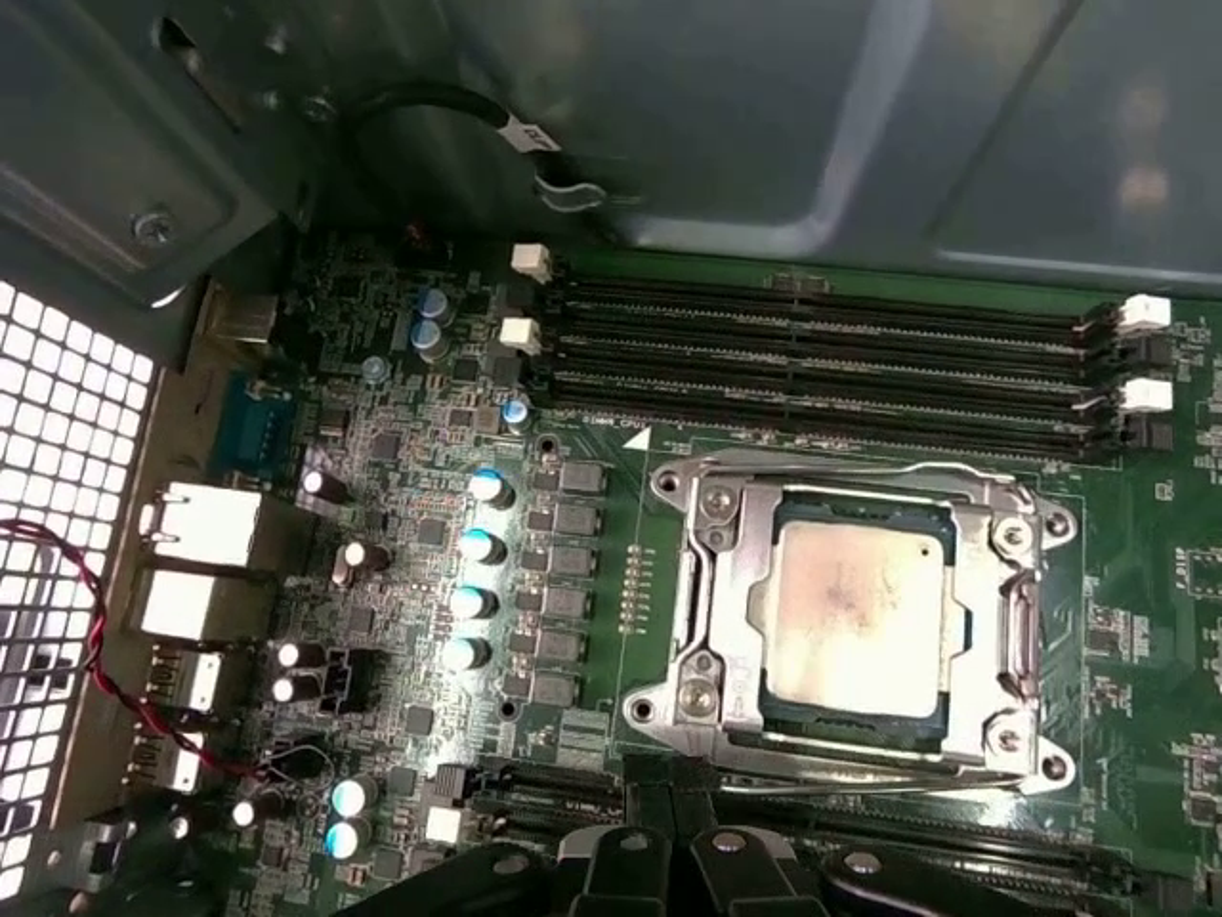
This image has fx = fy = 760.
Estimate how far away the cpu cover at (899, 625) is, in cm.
17.5
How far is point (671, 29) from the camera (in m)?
0.137
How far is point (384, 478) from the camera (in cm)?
19.8
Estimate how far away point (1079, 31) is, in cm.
12.1
